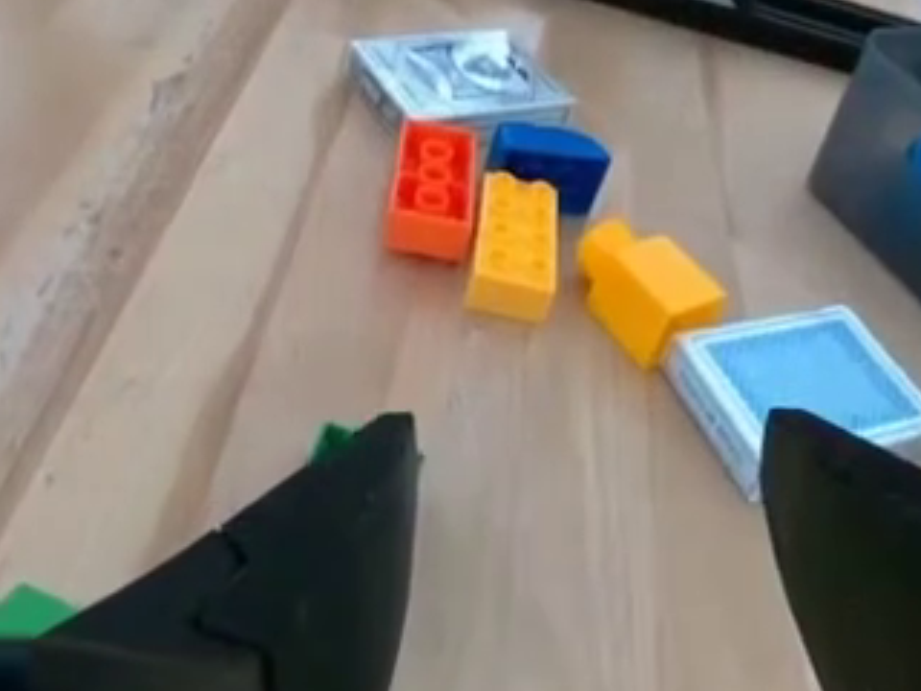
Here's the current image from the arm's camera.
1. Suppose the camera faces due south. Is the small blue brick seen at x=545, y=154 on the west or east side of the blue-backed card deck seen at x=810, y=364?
east
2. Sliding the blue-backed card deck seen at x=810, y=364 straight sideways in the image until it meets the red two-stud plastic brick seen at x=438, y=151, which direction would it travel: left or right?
left
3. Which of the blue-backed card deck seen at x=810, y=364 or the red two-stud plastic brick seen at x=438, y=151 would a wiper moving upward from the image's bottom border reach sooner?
the blue-backed card deck
